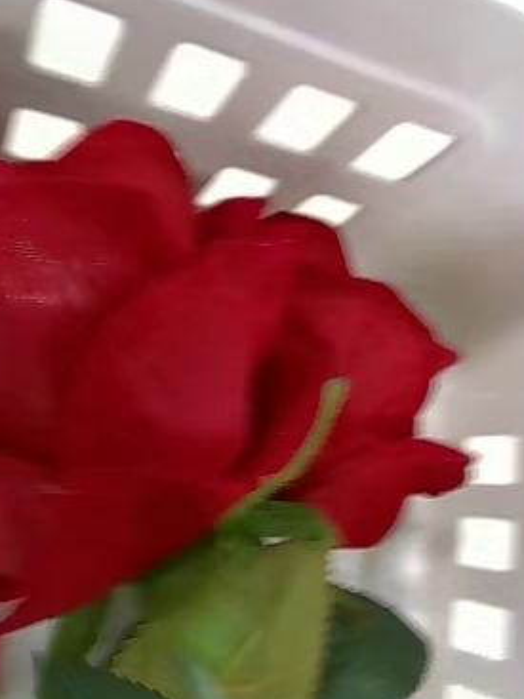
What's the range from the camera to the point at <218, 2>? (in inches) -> 5.4 inches or so.
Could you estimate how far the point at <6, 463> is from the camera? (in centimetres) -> Its depth is about 11.4 centimetres.
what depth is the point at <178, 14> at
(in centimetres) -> 14.0 centimetres from the camera.
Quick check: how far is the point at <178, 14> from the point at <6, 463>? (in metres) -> 0.086 metres or so.
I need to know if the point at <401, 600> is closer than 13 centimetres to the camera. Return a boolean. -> False
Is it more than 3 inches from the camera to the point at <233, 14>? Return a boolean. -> True
